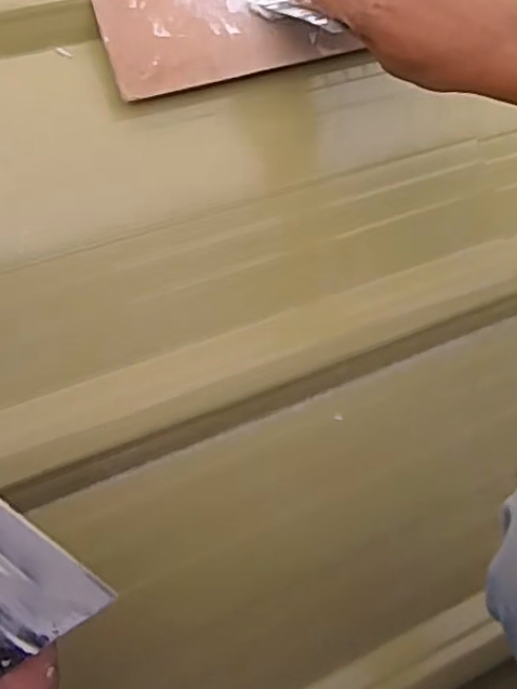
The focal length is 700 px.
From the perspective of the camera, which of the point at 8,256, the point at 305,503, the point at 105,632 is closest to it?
the point at 8,256

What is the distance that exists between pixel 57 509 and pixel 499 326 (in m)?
0.367

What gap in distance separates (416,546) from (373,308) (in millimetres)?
181

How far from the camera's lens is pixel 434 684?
56.3 centimetres

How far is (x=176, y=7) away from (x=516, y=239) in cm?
32.6

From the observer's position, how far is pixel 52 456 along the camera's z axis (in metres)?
0.455

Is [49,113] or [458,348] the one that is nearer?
[49,113]

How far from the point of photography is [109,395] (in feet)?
1.572

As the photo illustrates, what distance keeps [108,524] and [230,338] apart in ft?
0.498

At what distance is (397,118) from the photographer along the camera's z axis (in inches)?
21.61

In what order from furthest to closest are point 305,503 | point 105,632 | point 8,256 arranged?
point 305,503 → point 105,632 → point 8,256

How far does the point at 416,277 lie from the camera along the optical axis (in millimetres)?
565

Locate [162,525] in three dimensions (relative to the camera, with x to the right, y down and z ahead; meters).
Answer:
(-0.068, 0.124, 0.506)

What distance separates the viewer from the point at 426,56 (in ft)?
1.297

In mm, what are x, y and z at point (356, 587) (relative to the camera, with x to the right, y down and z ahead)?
(72, 179, 558)

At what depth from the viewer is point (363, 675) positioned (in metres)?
0.560

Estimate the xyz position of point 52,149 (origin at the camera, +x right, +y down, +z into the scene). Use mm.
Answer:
(-139, -131, 455)

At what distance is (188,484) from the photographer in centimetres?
50.9

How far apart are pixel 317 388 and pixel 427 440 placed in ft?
0.319

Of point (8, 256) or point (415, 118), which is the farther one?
point (415, 118)

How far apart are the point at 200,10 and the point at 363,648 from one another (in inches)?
18.81

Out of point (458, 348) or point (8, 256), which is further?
point (458, 348)

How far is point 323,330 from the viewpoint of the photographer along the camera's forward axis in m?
0.538
